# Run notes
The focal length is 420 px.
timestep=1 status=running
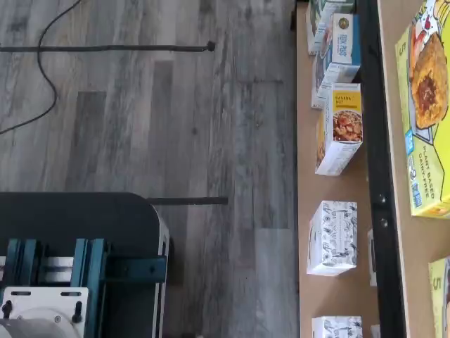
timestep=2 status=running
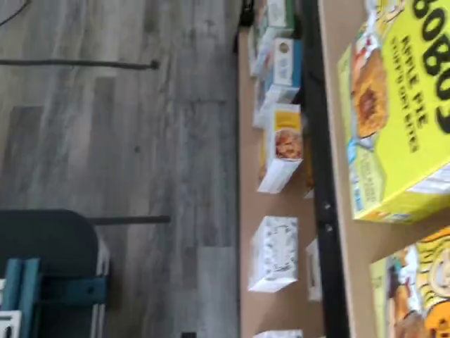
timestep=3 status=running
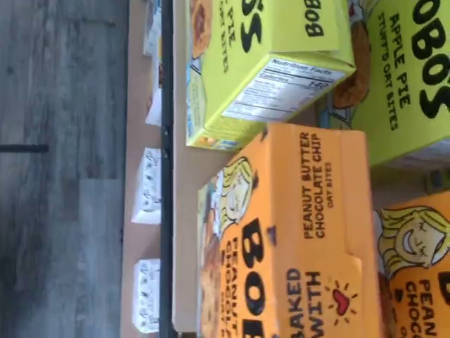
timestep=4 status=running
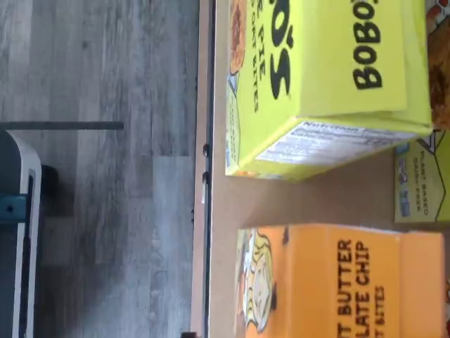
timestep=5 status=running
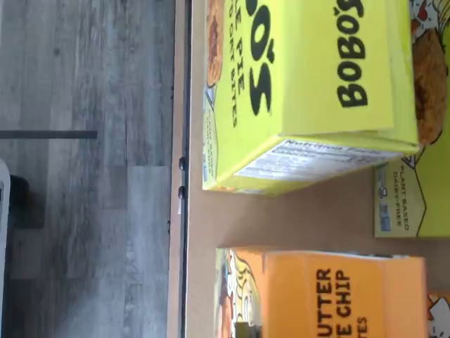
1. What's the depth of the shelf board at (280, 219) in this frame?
roughly 27.7 cm
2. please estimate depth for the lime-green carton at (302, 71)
roughly 12.9 cm
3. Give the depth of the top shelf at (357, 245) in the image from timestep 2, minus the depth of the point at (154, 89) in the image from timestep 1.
-73.0 cm
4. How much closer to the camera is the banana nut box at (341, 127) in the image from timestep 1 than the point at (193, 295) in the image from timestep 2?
29.9 cm
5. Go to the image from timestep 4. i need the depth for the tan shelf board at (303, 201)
roughly 28.6 cm
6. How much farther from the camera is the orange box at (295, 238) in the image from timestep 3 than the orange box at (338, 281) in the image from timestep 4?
4.8 cm
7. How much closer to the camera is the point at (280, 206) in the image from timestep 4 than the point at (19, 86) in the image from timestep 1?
80.9 cm
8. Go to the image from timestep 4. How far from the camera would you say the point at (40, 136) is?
roughly 98.6 cm
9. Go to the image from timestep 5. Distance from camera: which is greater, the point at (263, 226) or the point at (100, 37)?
the point at (100, 37)
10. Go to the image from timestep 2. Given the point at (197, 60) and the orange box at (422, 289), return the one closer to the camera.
the orange box at (422, 289)
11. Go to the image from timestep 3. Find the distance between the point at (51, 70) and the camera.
roughly 105.1 cm
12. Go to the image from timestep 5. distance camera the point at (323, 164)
roughly 16.4 cm
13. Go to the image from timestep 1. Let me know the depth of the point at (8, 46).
roughly 113.2 cm
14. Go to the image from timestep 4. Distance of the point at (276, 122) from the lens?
roughly 16.0 cm
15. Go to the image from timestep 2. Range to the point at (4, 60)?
roughly 122.3 cm
